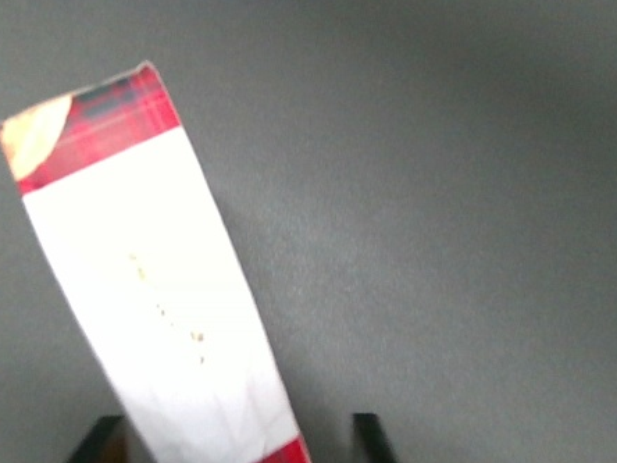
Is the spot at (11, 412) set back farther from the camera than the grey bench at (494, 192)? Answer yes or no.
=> no
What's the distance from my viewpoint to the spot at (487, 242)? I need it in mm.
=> I'd estimate 207 millimeters.
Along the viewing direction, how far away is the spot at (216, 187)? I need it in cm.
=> The depth is 20.4 centimeters.
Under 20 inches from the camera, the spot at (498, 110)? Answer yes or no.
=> yes
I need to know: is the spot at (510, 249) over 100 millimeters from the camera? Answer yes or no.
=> yes
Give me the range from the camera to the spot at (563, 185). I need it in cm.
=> Around 21.4 centimeters.
